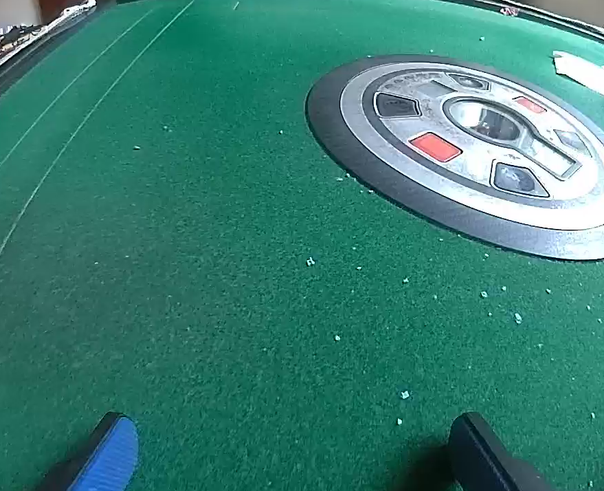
[request] Tell me the distance from the viewpoint to point (242,60).
[reply] Roughly 11.8 inches.
[request] Range to point (221,297)?
[reply] Roughly 5.7 inches.
[request] quick check: point (80,381) or point (482,254) closer to cam?
[reply] Point (80,381).
[request] Could you check if point (545,196) is closer to the camera than 11 inches?
[reply] Yes.
[request] How far from the camera would you say point (212,192) is?
[reply] Roughly 7.3 inches.
[request] Estimate how far from the lens point (311,357) is.
[reply] Roughly 5.1 inches.
